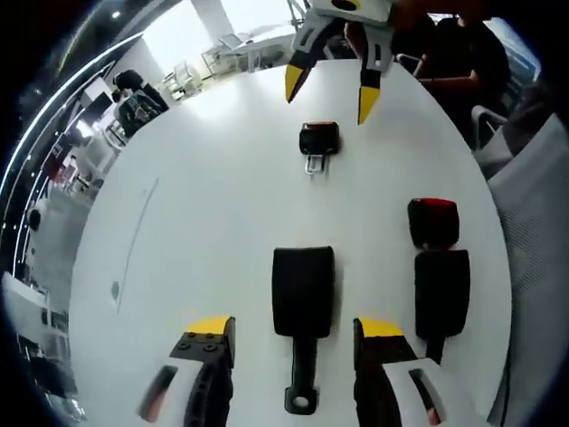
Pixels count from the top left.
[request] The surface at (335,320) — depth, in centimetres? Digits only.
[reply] 14.5
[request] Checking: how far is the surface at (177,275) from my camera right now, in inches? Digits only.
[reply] 8.3
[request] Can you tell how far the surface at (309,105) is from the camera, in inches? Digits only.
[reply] 12.2
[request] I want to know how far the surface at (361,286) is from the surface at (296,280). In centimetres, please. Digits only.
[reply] 6.1
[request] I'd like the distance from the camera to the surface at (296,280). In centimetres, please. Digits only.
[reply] 14.5
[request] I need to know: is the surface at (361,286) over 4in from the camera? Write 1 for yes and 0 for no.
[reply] 1
